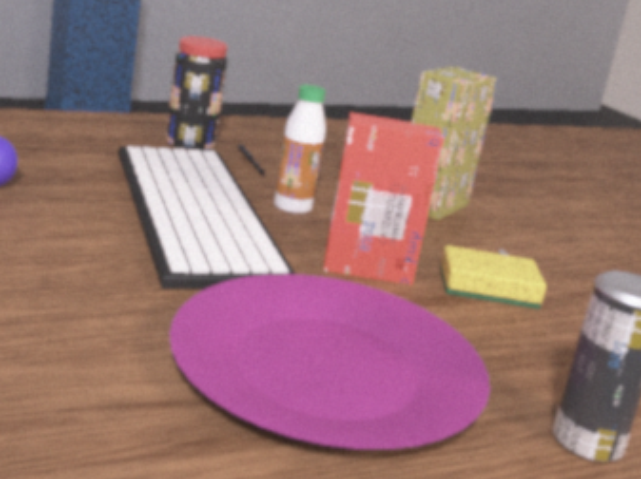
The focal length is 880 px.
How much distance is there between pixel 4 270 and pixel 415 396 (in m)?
0.375

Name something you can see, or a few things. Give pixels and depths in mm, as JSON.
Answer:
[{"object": "plate", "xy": [330, 362], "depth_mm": 729}, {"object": "can", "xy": [611, 365], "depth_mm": 639}, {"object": "sponge", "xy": [491, 278], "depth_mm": 885}, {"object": "box", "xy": [461, 126], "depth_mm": 1043}]

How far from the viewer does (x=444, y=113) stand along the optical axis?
1043mm

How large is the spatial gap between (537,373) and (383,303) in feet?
0.478

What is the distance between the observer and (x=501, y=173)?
1.310 metres

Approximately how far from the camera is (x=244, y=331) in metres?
0.748

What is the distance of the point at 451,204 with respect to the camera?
1.104 meters

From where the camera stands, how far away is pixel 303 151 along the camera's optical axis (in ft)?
3.284

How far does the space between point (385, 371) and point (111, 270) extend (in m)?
0.272

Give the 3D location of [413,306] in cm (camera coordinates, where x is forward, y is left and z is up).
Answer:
(81.1, -8.4, -6.0)

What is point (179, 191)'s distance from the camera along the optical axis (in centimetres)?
98.3

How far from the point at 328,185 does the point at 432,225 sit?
0.499 ft

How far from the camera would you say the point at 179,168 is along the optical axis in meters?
1.051

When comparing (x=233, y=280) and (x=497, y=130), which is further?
(x=497, y=130)

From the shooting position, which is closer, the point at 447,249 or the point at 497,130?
the point at 447,249

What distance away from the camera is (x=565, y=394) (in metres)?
0.675

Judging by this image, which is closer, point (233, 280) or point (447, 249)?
point (233, 280)

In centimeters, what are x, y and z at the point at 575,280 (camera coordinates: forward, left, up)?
(98.4, -27.9, -4.4)
